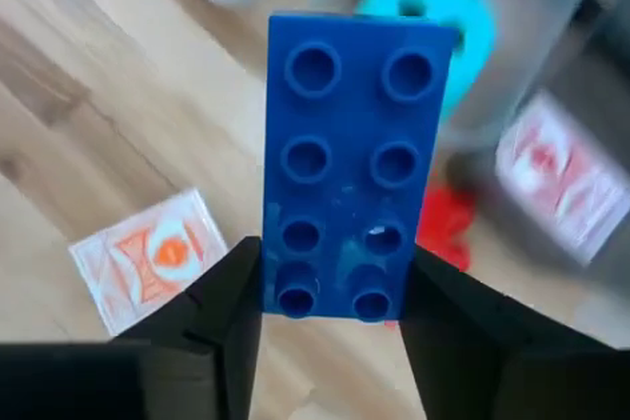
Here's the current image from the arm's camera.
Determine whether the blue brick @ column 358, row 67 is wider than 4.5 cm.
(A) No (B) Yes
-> (A) No
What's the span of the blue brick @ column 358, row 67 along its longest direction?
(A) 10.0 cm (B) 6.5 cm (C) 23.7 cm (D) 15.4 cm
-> (B) 6.5 cm
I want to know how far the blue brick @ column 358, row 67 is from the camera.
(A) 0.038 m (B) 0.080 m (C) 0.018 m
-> (B) 0.080 m
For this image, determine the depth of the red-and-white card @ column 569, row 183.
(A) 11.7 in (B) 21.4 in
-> (A) 11.7 in
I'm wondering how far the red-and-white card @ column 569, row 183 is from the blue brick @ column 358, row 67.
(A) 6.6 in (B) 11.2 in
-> (B) 11.2 in
